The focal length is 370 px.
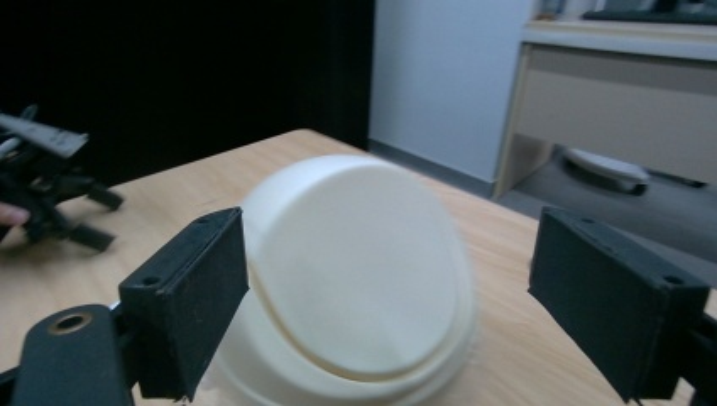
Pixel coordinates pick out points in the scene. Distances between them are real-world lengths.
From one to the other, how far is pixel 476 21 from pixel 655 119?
721mm

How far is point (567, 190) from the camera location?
1.660 meters

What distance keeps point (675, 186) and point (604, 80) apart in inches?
33.43

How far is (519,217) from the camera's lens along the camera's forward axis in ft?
1.573

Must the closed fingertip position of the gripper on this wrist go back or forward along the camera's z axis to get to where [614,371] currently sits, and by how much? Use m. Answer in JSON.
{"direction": "back", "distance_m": 0.040}

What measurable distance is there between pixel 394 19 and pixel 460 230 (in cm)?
153.1

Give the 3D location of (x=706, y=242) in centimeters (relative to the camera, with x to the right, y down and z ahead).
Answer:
(125.6, 13.9, 131.2)

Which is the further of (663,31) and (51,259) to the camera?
(663,31)

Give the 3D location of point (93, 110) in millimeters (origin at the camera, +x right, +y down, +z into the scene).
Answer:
(-881, -312, 1219)

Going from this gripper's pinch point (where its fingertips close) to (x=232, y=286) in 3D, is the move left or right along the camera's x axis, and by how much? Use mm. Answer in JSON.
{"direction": "left", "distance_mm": 39}

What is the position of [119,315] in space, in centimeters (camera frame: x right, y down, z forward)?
(-4.1, 1.9, 6.3)

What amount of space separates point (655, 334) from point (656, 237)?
5.458 ft

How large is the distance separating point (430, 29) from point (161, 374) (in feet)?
5.764

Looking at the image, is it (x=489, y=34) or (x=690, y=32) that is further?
(x=489, y=34)

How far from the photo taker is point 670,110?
1094 mm

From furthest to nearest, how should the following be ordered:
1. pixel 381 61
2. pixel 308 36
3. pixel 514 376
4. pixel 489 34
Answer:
1. pixel 381 61
2. pixel 308 36
3. pixel 489 34
4. pixel 514 376

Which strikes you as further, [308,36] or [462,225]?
[308,36]

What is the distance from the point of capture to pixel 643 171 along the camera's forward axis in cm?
164.2

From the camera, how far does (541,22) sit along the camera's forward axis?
1332 mm

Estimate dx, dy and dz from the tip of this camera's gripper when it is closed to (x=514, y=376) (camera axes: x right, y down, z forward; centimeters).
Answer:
(11.6, 12.8, 17.6)

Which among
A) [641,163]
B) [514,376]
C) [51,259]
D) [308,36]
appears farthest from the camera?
[308,36]

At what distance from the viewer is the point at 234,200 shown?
531 mm

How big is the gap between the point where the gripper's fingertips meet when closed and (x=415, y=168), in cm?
184.7

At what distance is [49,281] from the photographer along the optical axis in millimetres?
393

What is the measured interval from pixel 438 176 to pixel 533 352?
158.5 centimetres

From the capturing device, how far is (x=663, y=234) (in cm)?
136.3

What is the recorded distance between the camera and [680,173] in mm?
1131
